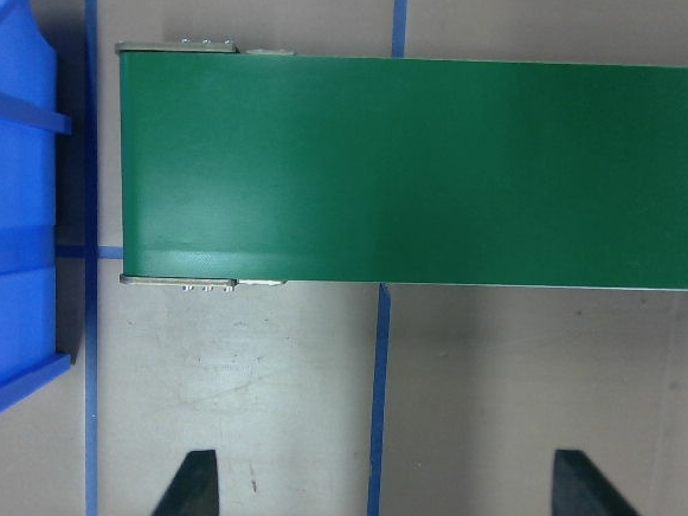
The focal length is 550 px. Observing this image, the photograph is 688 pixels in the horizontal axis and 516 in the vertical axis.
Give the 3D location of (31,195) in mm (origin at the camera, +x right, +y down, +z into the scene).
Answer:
(-226, -45, 399)

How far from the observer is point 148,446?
1.519 feet

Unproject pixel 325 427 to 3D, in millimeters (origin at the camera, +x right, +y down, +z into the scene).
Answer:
(-16, 143, 461)

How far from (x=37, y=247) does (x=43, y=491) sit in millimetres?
216

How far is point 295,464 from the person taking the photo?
1.523ft

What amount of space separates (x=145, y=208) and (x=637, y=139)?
13.29 inches

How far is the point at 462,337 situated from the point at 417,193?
0.143 metres

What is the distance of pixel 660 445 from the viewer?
462 mm

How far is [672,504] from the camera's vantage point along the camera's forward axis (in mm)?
467

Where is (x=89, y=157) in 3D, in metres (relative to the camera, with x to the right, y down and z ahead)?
(-0.202, -0.080, 0.439)

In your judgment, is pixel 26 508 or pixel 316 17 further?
pixel 26 508

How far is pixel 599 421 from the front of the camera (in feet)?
1.509

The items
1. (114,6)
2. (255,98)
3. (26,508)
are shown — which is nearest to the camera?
(255,98)

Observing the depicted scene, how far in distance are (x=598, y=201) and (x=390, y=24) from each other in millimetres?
206

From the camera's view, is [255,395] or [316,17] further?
[255,395]

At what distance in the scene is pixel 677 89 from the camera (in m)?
0.368

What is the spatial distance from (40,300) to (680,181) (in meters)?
0.472

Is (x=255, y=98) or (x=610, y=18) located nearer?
(x=255, y=98)

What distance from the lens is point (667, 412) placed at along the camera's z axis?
18.07 inches

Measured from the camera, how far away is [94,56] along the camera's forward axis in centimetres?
43.1

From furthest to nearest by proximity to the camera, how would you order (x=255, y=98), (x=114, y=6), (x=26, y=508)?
1. (x=26, y=508)
2. (x=114, y=6)
3. (x=255, y=98)

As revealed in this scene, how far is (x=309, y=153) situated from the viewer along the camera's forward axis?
1.220 ft
